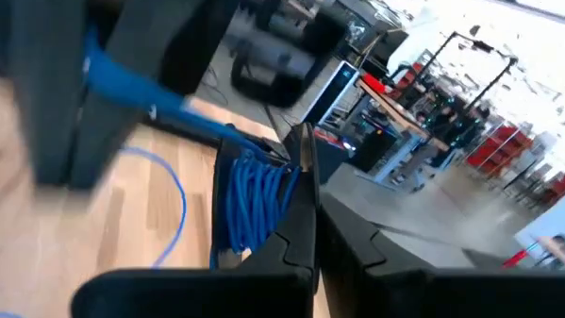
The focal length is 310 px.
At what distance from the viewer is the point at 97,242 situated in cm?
31.9

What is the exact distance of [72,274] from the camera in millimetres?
283

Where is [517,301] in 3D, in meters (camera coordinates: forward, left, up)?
(0.034, -0.027, -0.016)

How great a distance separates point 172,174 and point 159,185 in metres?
0.036

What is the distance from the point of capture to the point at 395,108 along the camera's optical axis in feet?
10.315

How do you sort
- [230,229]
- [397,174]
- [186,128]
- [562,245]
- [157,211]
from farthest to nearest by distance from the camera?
[397,174]
[562,245]
[186,128]
[157,211]
[230,229]

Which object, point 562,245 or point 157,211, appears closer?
point 157,211

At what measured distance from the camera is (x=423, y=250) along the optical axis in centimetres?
264.6

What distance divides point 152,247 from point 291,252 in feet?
1.101

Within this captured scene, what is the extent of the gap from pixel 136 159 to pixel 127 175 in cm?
3.7

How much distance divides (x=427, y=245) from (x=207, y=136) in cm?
278.3

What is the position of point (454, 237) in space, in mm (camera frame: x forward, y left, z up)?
(3304, -1874, -854)

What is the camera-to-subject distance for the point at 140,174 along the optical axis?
0.426 m

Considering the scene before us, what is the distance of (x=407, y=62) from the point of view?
3.540 metres

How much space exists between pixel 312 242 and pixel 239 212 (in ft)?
0.181

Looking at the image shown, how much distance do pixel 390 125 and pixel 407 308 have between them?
3.390 m

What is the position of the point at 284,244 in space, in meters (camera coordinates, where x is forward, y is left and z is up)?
(0.066, 0.000, -0.019)

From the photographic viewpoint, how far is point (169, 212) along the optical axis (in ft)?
1.328

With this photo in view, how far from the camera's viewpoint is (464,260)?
9.644 ft

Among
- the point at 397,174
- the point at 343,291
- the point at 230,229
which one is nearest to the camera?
the point at 343,291

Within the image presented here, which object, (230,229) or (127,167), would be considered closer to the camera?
(230,229)

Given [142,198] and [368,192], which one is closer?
[142,198]

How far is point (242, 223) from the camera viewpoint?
11.7 centimetres
